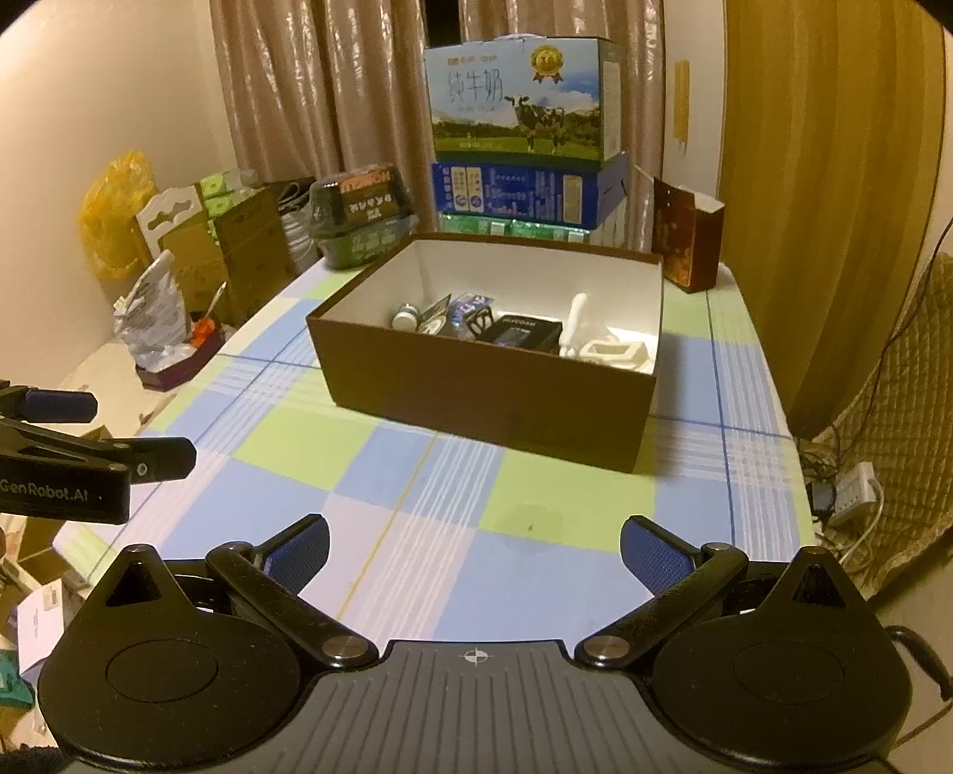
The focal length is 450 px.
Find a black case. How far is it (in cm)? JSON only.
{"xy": [525, 331], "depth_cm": 48.4}
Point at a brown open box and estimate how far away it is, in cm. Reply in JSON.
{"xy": [495, 399], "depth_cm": 39.3}
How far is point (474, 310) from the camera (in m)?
0.56
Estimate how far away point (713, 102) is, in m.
0.58
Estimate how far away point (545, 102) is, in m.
0.49
